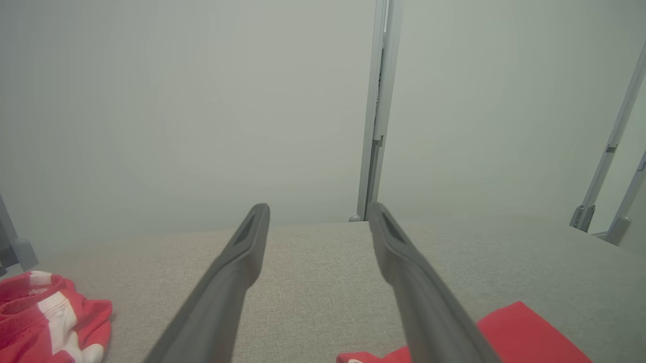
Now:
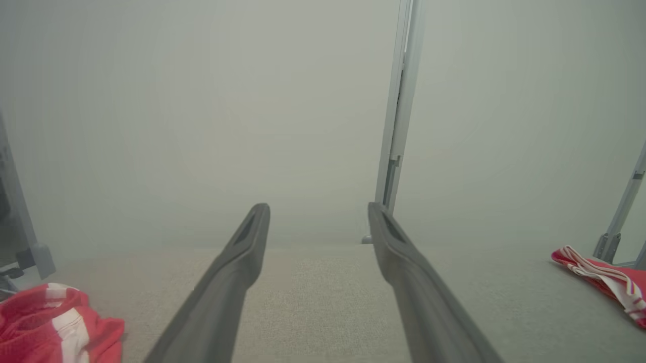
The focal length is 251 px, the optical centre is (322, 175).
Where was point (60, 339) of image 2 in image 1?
[47, 320]
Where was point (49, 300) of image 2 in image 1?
[33, 287]
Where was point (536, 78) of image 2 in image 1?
[514, 55]
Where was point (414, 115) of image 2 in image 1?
[396, 95]
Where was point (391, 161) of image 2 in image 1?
[375, 141]
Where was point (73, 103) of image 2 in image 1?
[45, 91]
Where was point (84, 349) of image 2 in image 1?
[72, 329]
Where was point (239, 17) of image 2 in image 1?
out of view
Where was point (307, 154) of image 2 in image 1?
[291, 137]
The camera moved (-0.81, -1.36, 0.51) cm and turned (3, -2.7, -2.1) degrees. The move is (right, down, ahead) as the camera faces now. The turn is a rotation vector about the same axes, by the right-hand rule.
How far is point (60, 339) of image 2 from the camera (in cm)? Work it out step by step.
Same point in image 1: (47, 320)
Lens distortion: too large to triangulate
Estimated depth: about 20.7 cm
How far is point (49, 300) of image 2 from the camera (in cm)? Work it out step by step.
Same point in image 1: (33, 287)
Lens distortion: too large to triangulate
Estimated depth: about 25.9 cm
